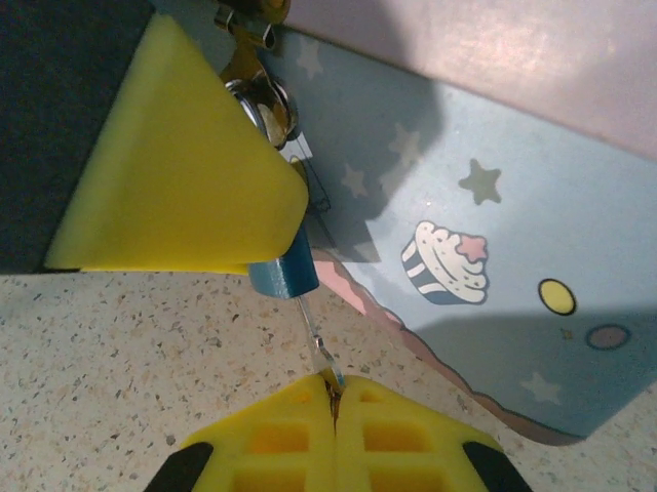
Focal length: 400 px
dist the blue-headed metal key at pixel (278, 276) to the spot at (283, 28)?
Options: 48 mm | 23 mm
48 mm

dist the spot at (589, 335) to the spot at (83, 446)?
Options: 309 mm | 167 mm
167 mm

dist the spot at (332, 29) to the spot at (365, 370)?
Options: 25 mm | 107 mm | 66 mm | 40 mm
107 mm

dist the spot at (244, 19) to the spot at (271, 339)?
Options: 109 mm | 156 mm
109 mm

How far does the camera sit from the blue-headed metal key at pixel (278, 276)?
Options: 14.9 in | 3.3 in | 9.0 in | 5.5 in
3.3 in

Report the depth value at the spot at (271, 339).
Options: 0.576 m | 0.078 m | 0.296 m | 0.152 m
0.152 m

